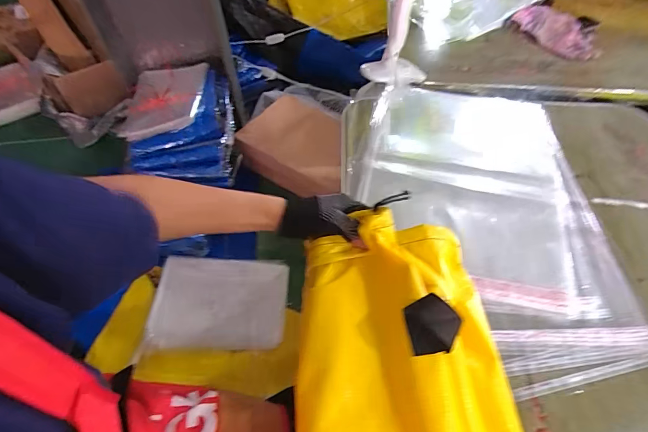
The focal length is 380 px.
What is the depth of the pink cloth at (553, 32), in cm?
85.9
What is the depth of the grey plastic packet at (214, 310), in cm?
95.0
